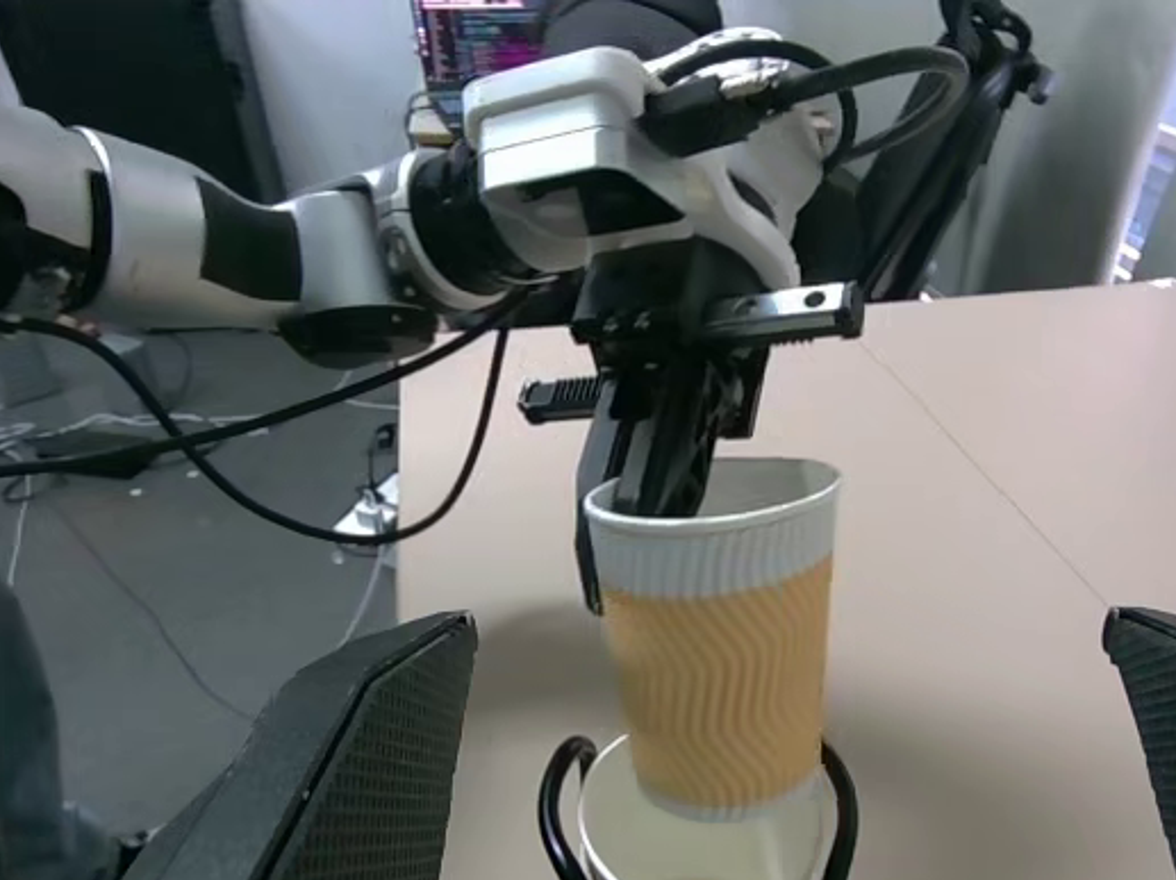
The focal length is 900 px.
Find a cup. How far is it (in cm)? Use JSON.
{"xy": [717, 596], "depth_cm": 20.7}
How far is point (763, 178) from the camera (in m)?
0.27
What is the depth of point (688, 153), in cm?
21.8
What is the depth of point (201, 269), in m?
0.33
